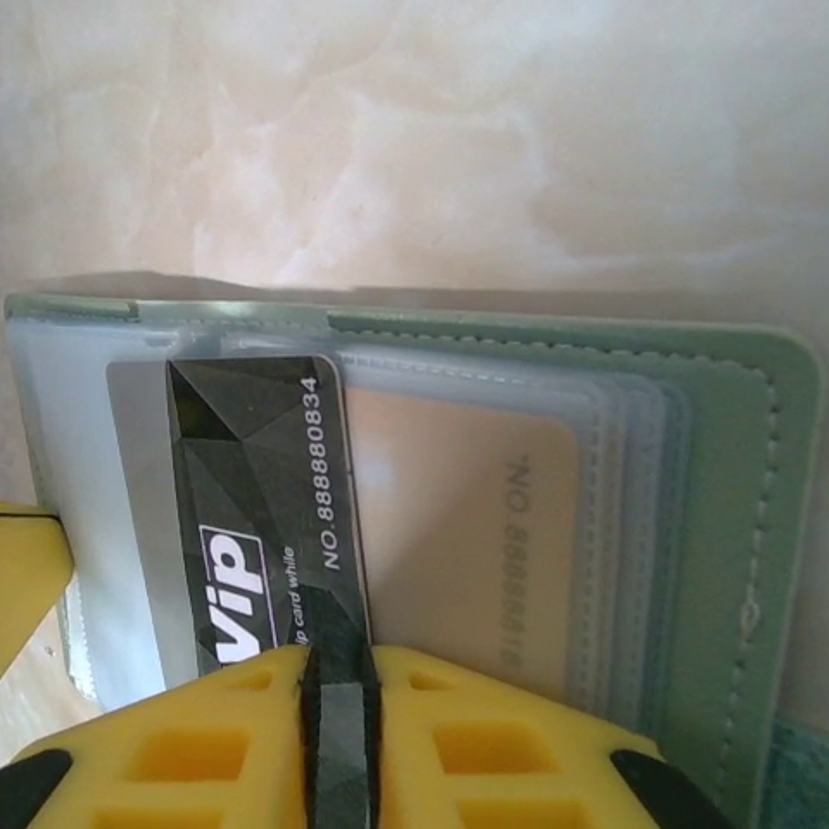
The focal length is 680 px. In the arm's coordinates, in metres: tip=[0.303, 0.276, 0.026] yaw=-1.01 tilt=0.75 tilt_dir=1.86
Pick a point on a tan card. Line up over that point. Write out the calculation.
Tan card: pixel (467, 487)
Where the gripper would land: (369, 660)
Error right in the image ≈ 0.012 m
Error up in the image ≈ 0.029 m
Image right, in the arm's axes = (cos(yaw), sin(yaw)) = (cos(-1.01), sin(-1.01)) = (0.532, -0.847)
Image up, in the arm's axes = (-sin(yaw), cos(yaw)) = (0.847, 0.532)
Move = error right × image right + error up × image up = 0.012 × (0.532, -0.847) + 0.029 × (0.847, 0.532) = (0.031, 0.005) m
Target = tip + move = (0.303, 0.276) + (0.031, 0.005) = (0.334, 0.281) m
Length of the move = √(0.031² + 0.005²) = 0.031 m
Lined up before moving (within 0.02 m)? 0.031 ≥ 0.02, so no
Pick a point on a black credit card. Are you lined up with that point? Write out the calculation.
Black credit card: pixel (256, 422)
Where the gripper would land: (369, 660)
Error right in the image ≈ -0.021 m
Error up in the image ≈ 0.032 m
Image right, in the arm's axes = (cos(yaw), sin(yaw)) = (cos(-1.01), sin(-1.01)) = (0.532, -0.847)
Image up, in the arm's axes = (-sin(yaw), cos(yaw)) = (0.847, 0.532)
Move = error right × image right + error up × image up = -0.021 × (0.532, -0.847) + 0.032 × (0.847, 0.532) = (0.016, 0.035) m
Target = tip + move = (0.303, 0.276) + (0.016, 0.035) = (0.319, 0.311) m
Length of the move = √(0.016² + 0.035²) = 0.038 m
Lined up (within 0.02 m)? 0.038 ≥ 0.02, so no
